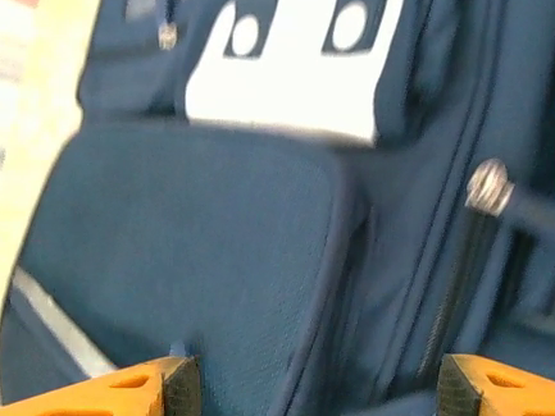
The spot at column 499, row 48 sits 16.2 cm from the camera.
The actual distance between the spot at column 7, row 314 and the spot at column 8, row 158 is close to 38.4 cm.
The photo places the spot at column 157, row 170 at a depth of 23.9 cm.
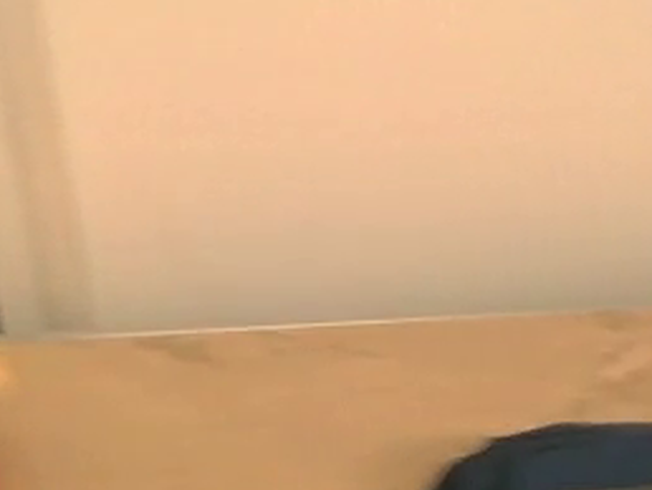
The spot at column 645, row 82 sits 62.8 cm from the camera.
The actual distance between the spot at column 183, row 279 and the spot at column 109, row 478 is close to 20.3 cm.
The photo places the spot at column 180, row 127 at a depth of 62.0 cm.
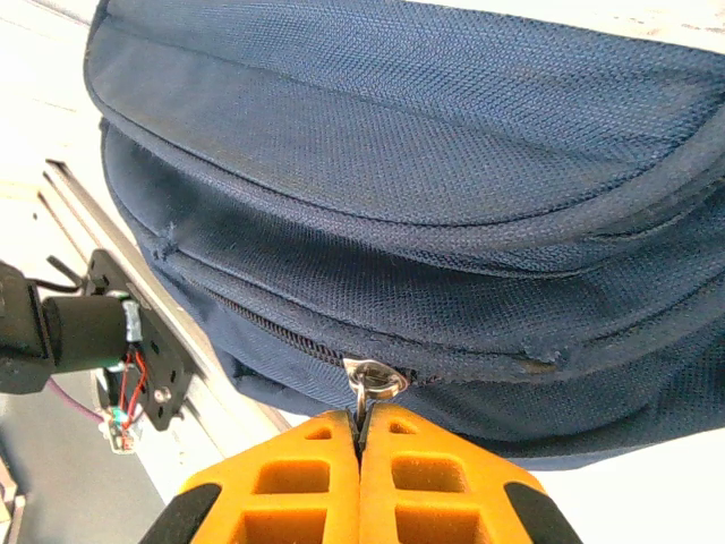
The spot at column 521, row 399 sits 11.4 cm from the camera.
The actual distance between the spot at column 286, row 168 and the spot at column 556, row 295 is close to 7.0 cm.
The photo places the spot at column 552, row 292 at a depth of 9.3 cm.
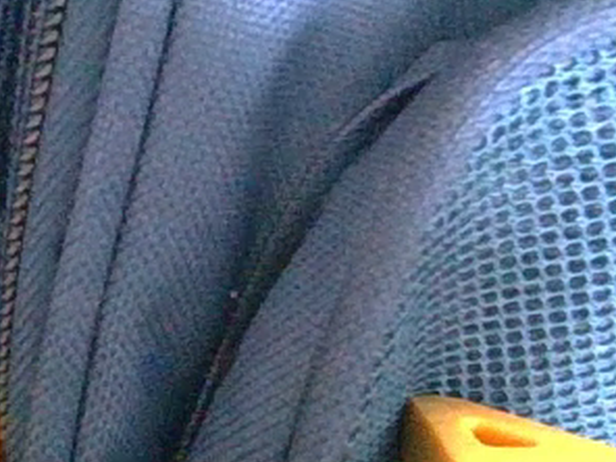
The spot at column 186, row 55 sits 7.6 cm from the camera.
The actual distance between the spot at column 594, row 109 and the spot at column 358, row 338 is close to 3.4 cm.
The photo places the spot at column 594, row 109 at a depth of 8.7 cm.
